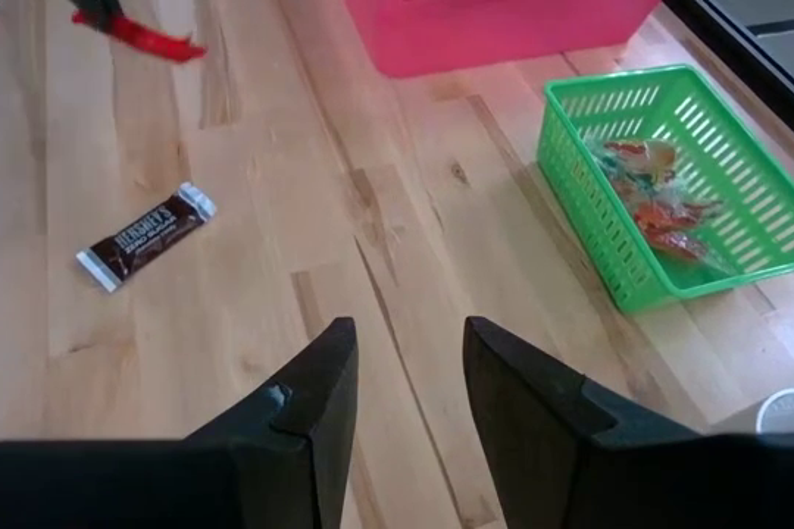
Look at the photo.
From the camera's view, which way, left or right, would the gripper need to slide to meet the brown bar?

left

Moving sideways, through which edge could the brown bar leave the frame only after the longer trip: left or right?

right

